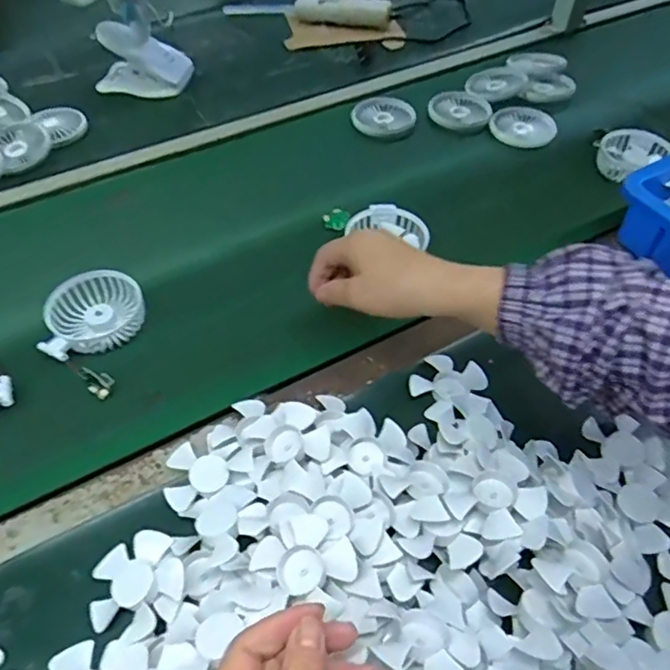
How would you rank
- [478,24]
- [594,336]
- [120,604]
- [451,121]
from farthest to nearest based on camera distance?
[478,24] → [451,121] → [120,604] → [594,336]

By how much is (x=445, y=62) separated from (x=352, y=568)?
2.918 ft

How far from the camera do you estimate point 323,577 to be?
0.377 metres

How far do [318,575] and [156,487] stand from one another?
0.159m

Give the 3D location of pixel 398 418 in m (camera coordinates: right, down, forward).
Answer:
(0.058, 0.076, 0.518)

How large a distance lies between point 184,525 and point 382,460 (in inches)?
6.20

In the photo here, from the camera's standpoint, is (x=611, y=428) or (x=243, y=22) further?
(x=243, y=22)

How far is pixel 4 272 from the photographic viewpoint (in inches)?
28.65

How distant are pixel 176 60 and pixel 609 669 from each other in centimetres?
94.1

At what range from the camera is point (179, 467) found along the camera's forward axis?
0.461m

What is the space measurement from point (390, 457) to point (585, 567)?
156 millimetres

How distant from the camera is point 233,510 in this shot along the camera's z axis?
1.399 ft

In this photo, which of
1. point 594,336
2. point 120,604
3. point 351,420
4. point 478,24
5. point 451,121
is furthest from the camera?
point 478,24

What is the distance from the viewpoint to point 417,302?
0.425m

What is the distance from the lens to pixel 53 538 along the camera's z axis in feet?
1.433

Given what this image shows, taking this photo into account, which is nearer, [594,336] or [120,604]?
[594,336]

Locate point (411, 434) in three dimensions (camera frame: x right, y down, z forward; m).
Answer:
(0.065, 0.085, 0.485)

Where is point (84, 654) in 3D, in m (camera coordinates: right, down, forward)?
(-0.168, 0.215, 0.382)

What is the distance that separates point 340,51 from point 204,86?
23.9 centimetres

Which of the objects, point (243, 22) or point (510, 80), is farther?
point (243, 22)

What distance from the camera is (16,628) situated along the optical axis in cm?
39.3

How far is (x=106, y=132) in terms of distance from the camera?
2.678 ft

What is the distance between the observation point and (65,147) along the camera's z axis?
790 millimetres
